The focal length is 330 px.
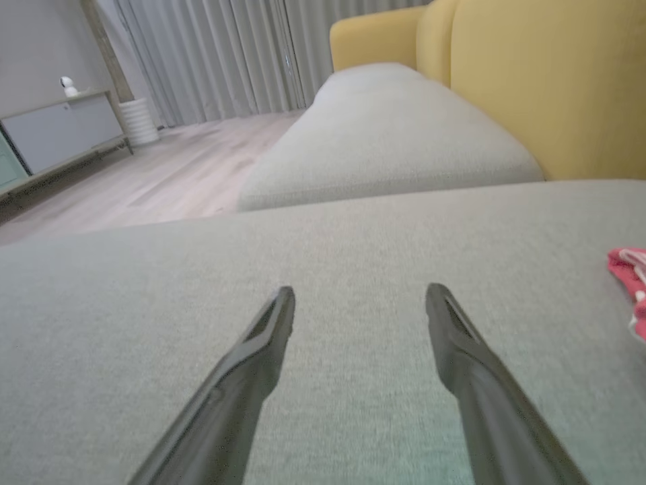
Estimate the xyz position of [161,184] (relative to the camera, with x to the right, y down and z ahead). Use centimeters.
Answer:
(-90.9, -32.4, 199.9)

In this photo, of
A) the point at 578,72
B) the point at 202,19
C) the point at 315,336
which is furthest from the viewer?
the point at 202,19

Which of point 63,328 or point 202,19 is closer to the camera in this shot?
point 63,328

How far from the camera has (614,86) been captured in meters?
0.42

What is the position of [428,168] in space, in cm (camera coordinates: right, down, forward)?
(17.6, -12.2, 54.6)

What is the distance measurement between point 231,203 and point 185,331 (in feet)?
4.51

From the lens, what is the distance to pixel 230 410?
0.07m

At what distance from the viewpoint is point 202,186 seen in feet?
5.99

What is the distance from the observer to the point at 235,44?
11.137 ft

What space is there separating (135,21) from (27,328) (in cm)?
408.0

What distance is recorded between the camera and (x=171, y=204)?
1.68 m

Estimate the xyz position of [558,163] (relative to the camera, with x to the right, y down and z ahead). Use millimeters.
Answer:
(396, -135, 529)

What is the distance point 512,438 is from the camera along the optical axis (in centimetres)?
5.5

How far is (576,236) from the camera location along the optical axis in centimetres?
25.1

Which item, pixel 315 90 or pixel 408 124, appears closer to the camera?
pixel 408 124

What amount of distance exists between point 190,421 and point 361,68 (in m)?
2.51

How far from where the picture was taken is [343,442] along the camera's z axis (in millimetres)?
148

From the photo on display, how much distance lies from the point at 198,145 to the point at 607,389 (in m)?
2.99

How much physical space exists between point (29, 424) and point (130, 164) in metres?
2.79

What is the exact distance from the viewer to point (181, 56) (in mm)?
3504

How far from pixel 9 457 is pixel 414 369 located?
0.742 feet

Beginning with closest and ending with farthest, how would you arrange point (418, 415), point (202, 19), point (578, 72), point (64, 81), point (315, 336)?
point (418, 415) < point (315, 336) < point (578, 72) < point (64, 81) < point (202, 19)

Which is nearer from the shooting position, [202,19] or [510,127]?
[510,127]
